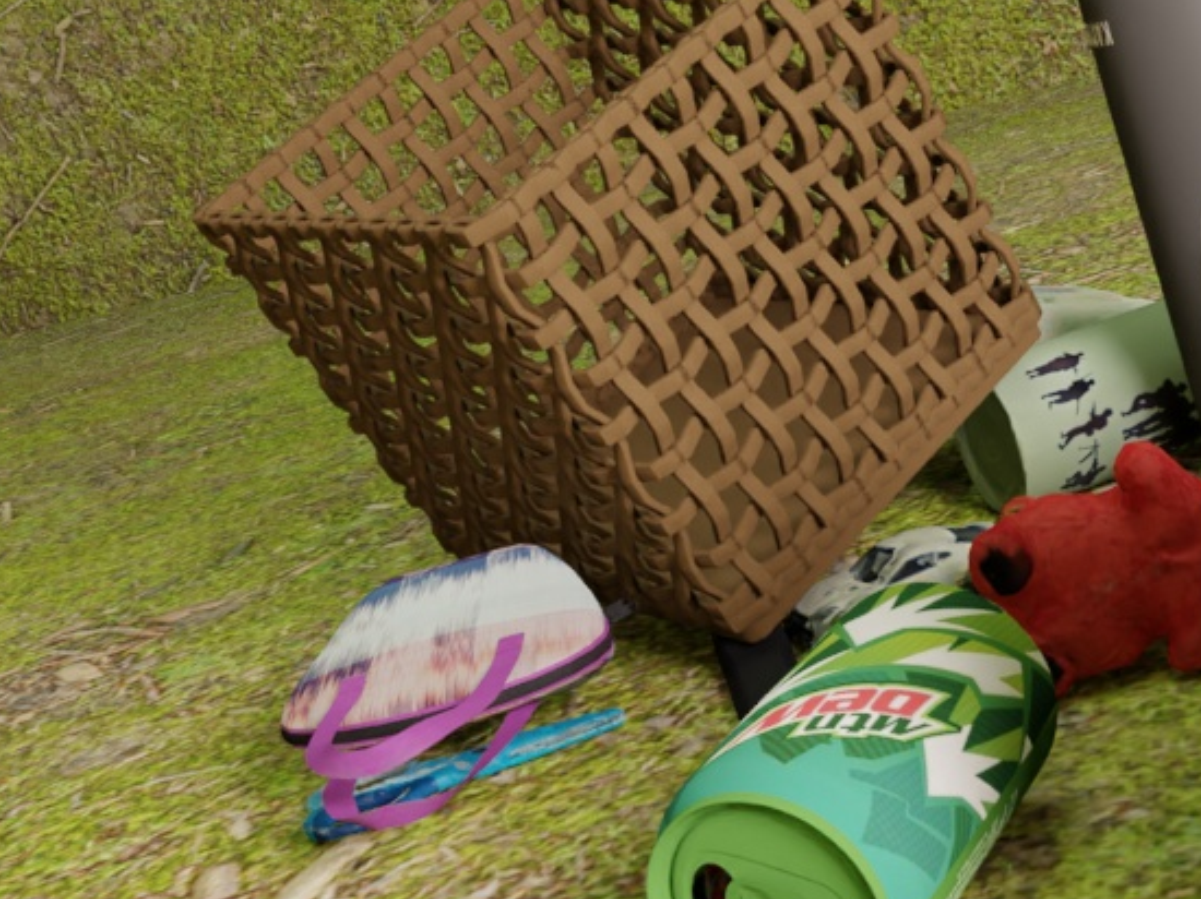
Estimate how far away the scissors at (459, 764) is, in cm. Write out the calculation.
Edge pixels: (303, 822), (626, 715)
Physical size across the view ≈ 13.9 cm
Size in the image = √((626 − 303)² + (822 − 715)²) = 340 px
Focal length ≈ 2000 px
Distance = focal length × physical size ÷ size in the image = 2000 × 13.9 ÷ 340 = 81.8 cm
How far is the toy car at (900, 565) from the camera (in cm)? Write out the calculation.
Edge pixels: (796, 604), (981, 532)
Physical size across the view ≈ 8.6 cm
Size in the image = √((981 − 796)² + (604 − 532)²) = 199 px
Distance = focal length × physical size ÷ size in the image = 2000 × 8.6 ÷ 199 = 86.4 cm
